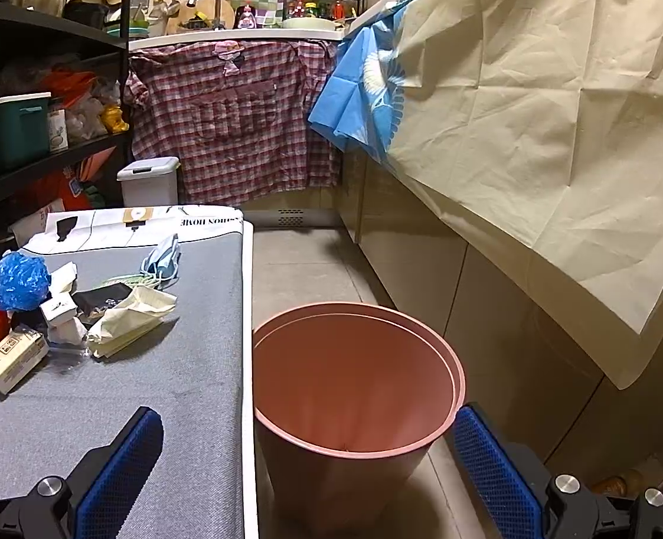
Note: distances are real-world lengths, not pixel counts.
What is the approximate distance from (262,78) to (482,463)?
4.504 feet

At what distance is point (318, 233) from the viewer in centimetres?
149.5

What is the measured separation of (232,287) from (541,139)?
1.209ft

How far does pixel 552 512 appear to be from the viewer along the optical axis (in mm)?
57

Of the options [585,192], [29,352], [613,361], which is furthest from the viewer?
[29,352]

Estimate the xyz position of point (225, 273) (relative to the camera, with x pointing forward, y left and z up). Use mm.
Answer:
(450, 135, -3)

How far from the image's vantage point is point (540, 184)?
0.284 m

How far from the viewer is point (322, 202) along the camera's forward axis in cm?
147.7

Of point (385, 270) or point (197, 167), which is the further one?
point (197, 167)

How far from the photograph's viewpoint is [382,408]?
508 mm

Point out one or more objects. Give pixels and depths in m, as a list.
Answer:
- pink bin (356, 385): 0.516 m

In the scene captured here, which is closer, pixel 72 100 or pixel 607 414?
pixel 607 414

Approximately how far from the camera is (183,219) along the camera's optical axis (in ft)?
2.028

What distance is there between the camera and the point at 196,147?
4.080ft

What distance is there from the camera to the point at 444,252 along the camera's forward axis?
59.3 cm

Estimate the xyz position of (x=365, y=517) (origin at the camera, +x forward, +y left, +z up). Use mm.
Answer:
(380, -48, -310)

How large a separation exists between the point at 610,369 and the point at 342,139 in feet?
3.798

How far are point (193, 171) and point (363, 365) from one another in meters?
1.083
